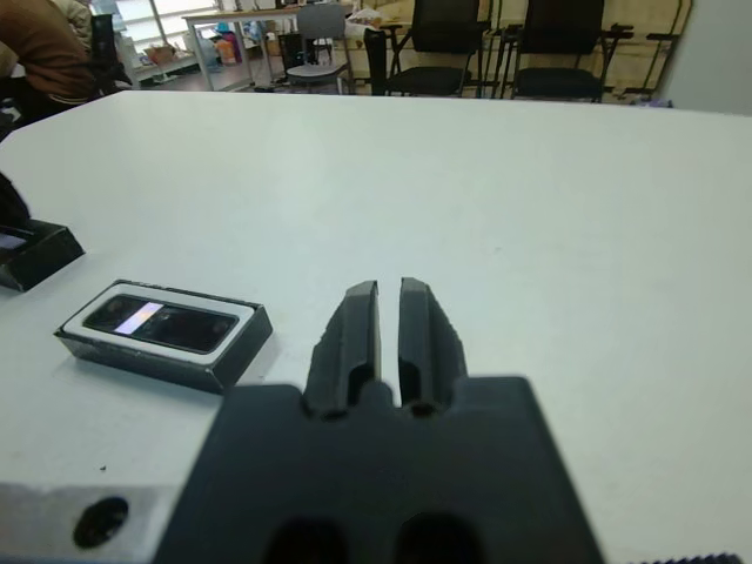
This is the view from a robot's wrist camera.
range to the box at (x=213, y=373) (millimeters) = 169
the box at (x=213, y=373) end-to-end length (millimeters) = 110
